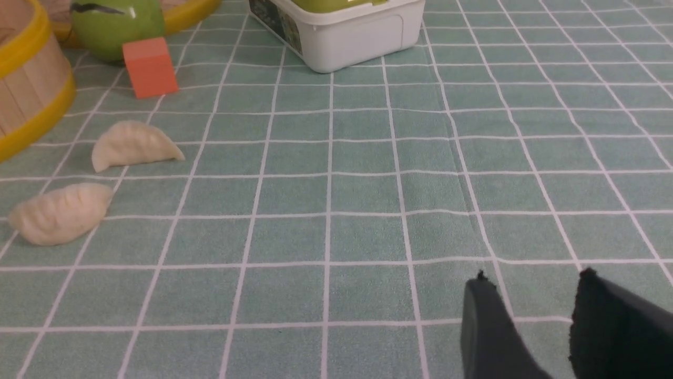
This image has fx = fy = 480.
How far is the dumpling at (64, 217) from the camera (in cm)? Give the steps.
Actual size ≈ 3.1 cm
Edges: (55, 190), (72, 240)
Apparent size = √((72 - 55)² + (240 - 190)²) = 53 px
Distance = focal length · actual size / apparent size = 480 · 3.1 / 53 = 28.1 cm
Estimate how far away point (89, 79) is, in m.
0.434
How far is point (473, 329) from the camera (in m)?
0.092
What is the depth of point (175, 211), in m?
0.308
